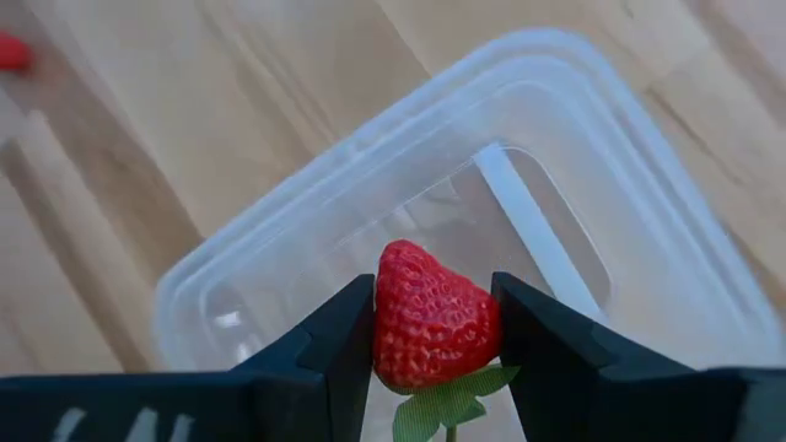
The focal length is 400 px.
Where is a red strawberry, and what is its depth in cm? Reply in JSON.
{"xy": [437, 327], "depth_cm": 8.6}
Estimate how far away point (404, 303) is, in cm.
9.0
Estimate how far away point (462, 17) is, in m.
0.156
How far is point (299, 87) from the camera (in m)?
0.172
